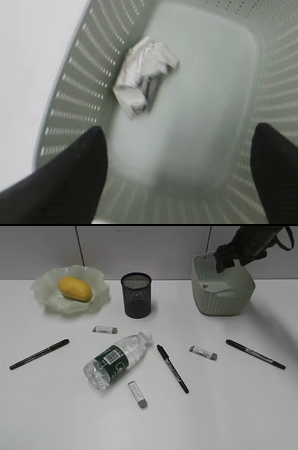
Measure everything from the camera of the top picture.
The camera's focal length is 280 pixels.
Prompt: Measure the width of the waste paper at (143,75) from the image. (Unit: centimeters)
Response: ~3.7 centimeters

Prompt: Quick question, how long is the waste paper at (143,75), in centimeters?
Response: ~6.6 centimeters

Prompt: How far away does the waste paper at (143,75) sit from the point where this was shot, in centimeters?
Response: ~24.5 centimeters

